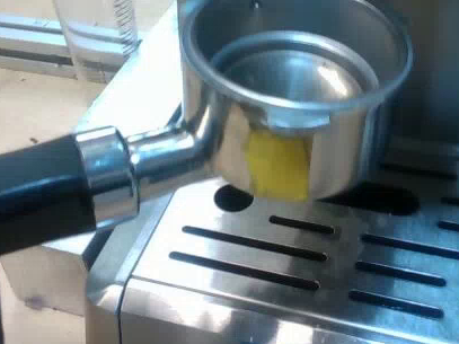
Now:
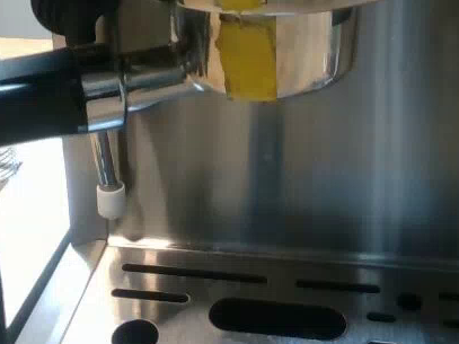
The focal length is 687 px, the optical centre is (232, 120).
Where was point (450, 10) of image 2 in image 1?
out of view
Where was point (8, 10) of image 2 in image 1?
out of view
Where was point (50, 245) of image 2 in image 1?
[164, 115]
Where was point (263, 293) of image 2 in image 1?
hidden
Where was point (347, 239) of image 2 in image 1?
[432, 130]
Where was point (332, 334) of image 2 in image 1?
[406, 211]
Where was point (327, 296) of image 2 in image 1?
[406, 178]
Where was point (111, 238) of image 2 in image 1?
hidden
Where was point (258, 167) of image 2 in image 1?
hidden
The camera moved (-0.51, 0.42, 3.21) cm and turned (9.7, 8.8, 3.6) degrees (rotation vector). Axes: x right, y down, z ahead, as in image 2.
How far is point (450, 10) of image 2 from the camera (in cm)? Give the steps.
Match in image 1: out of view, so can't triangulate
Depth by eye ≈ 26.2 cm
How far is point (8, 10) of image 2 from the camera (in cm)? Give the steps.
Match in image 1: out of view, so can't triangulate
Depth by eye ≈ 99.3 cm
